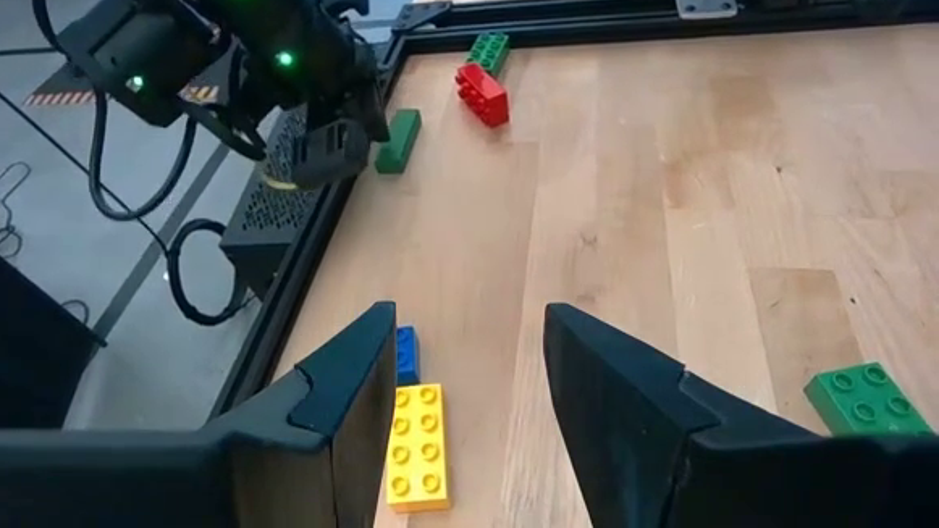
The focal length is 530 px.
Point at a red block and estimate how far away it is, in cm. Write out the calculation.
Location: (484, 97)
Opposite edges: (470, 108), (497, 80)
Apparent size = √((497 − 470)² + (108 − 80)²) = 39 px
True size ≈ 3.5 cm
Distance = focal length × true size ÷ apparent size = 530 × 3.5 ÷ 39 = 47.6 cm
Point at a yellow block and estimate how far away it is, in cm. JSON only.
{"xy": [416, 456], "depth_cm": 27.9}
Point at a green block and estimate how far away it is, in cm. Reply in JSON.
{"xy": [395, 154], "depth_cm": 45.8}
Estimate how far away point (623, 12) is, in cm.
54.5
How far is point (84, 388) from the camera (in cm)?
141.9
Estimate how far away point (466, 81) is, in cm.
48.6
